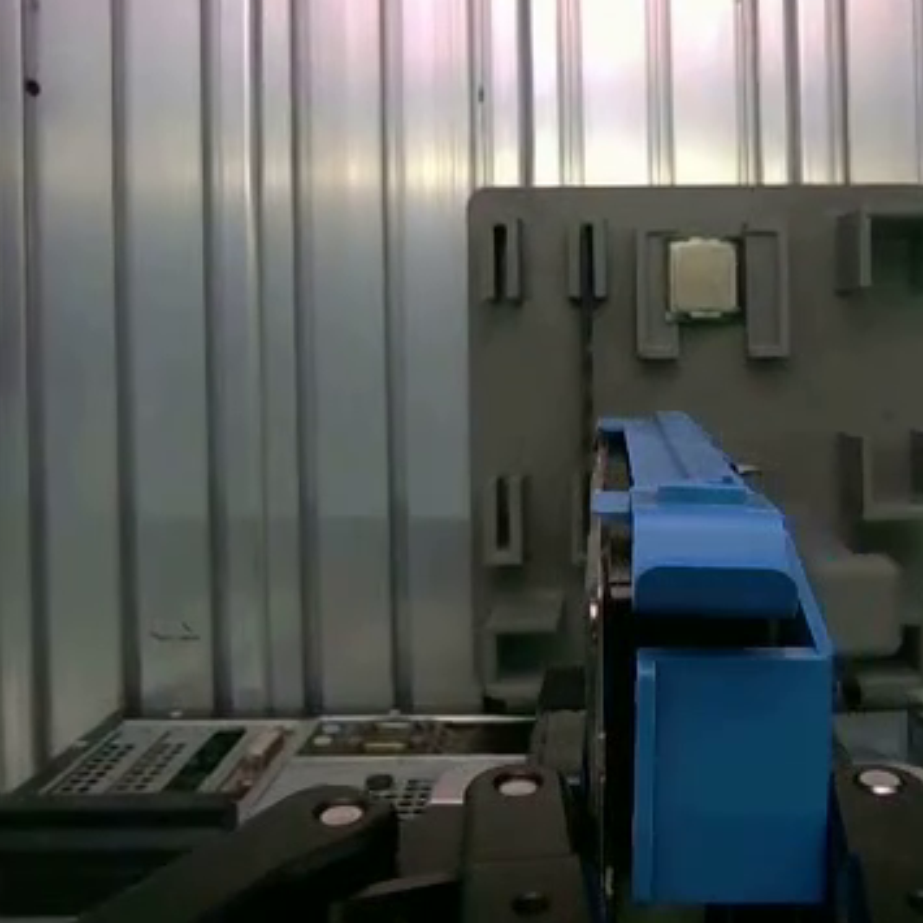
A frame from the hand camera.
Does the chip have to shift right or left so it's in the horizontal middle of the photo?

left

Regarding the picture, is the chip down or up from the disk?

up

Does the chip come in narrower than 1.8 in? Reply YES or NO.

YES

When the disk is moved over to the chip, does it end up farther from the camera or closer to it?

farther

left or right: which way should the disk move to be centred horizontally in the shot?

left

